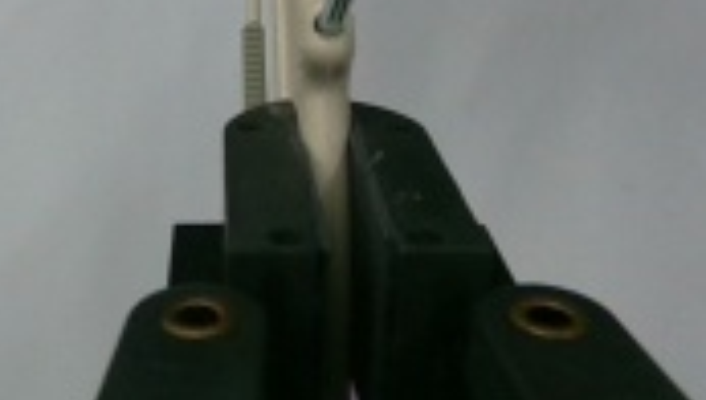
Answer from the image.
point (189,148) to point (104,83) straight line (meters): 0.05
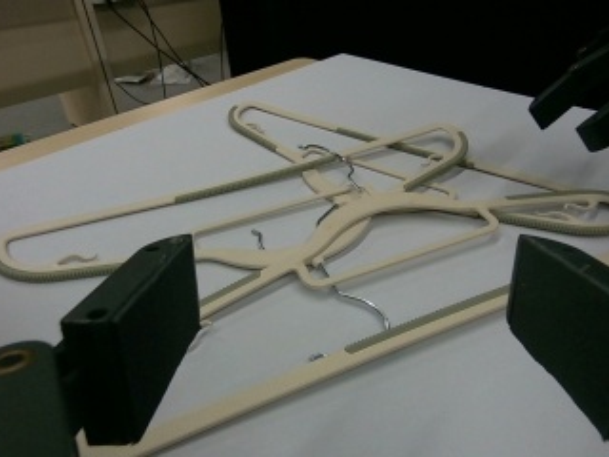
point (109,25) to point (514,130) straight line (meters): 1.62
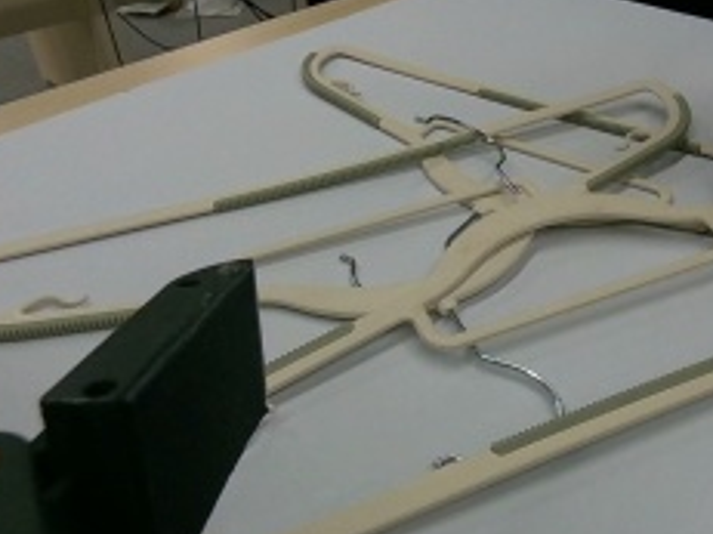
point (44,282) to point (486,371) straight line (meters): 0.20
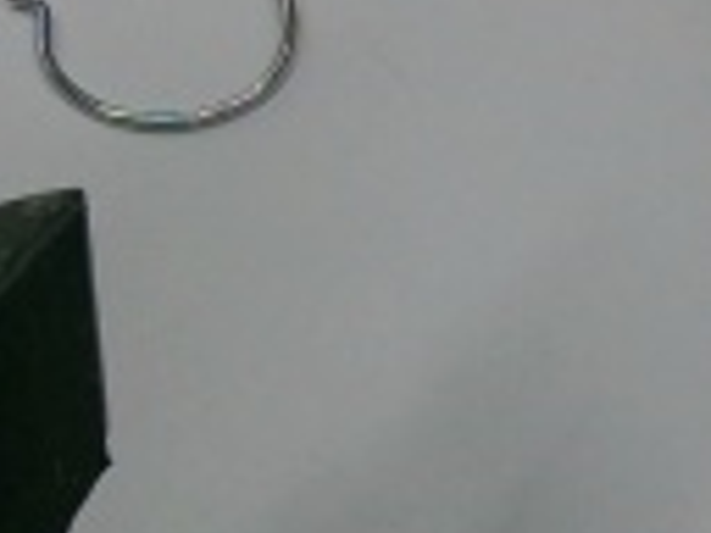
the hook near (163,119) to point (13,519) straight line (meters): 0.14
